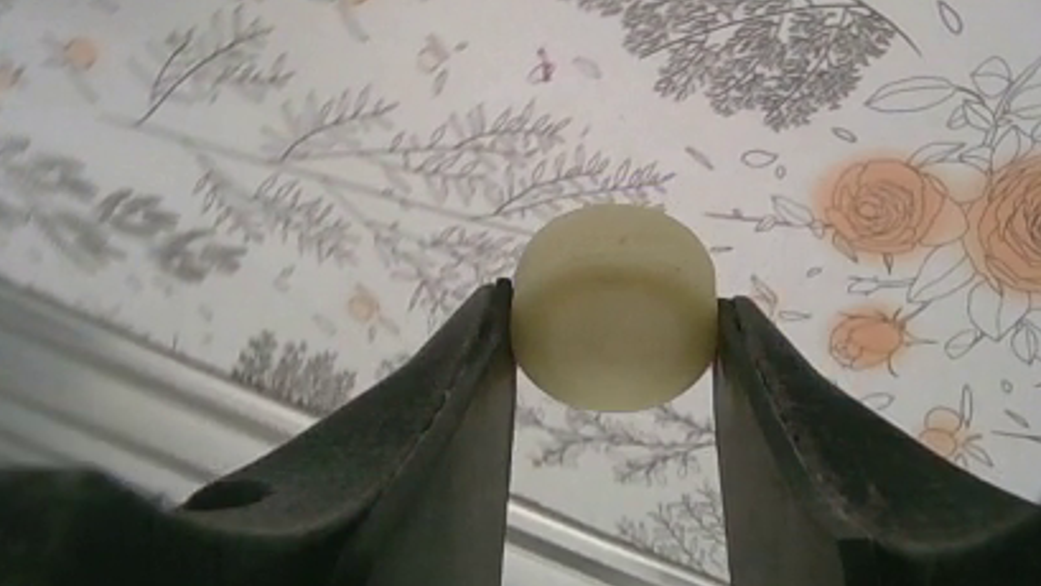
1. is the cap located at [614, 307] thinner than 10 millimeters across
no
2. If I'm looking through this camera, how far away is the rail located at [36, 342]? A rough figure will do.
As far as I can tell, the rail located at [36, 342] is 330 millimeters from the camera.
